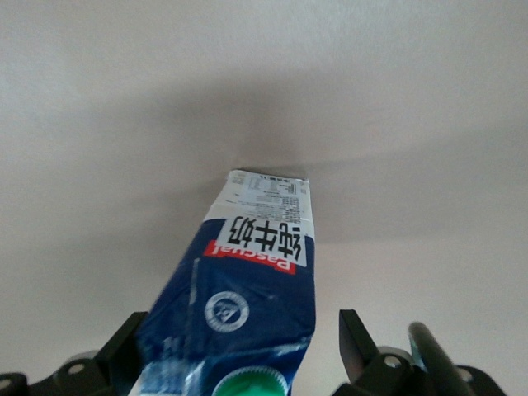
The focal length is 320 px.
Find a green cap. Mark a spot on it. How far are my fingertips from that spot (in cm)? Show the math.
Where the fingertips would meet: at (245, 315), depth ≈ 16.4 cm
Green cap: at (256, 379), depth ≈ 12.4 cm
Ahead = object depth - fingertip depth = 12.4 - 16.4 = -4.0 cm
Right of the fingertips ≈ 0.7 cm
Down from the fingertips ≈ 1.1 cm
Straight-line distance = √(ahead² + right² + down²) = √((-4.0)² + 0.7² + 1.1²) = 4.2 cm
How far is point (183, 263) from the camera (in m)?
0.163
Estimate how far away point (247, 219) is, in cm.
20.6
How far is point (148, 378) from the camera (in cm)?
12.2
